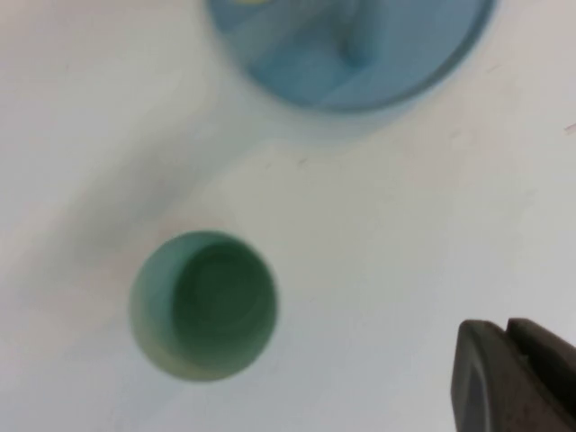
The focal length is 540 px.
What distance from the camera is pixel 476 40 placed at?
0.362 m

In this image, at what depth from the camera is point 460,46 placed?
14.28 inches

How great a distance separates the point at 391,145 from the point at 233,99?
0.375 feet

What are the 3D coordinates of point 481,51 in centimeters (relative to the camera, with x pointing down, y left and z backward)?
(-11.4, -13.1, -36.5)

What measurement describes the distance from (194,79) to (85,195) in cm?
11.5

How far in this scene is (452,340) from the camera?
0.371 metres

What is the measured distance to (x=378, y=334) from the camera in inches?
14.69

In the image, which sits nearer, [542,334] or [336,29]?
[542,334]

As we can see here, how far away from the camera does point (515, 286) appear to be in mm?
370

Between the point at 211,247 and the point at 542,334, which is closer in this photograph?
the point at 542,334

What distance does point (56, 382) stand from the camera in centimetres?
40.0

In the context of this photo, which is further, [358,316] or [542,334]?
[358,316]

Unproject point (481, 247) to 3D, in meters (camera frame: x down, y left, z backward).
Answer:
(0.017, -0.133, -0.370)

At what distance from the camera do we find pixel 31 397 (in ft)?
1.317

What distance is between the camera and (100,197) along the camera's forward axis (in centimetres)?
39.5

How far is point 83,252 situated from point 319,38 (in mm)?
226

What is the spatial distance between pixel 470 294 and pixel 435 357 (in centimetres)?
4.9

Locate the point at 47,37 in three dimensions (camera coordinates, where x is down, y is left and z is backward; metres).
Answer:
(-0.131, 0.167, -0.387)

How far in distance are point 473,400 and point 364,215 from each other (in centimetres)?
27.8

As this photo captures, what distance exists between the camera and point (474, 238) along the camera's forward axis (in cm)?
37.1

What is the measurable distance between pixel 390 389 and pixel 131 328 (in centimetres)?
18.3
